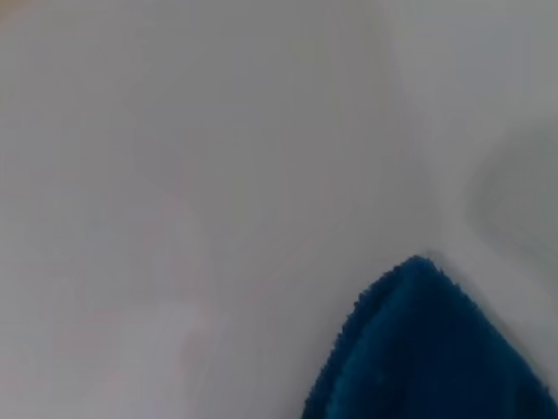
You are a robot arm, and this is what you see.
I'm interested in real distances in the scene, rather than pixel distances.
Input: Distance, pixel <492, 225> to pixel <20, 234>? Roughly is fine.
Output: 11 cm.
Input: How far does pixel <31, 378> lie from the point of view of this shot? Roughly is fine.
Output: 20 cm.
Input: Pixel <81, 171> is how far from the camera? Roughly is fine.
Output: 21 cm.
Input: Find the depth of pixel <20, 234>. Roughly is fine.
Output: 20 cm.
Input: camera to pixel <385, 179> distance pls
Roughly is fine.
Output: 21 cm.
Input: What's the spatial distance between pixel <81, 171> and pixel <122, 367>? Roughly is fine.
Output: 5 cm.
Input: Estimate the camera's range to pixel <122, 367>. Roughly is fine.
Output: 20 cm.
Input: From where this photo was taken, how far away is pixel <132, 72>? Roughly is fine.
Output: 21 cm.
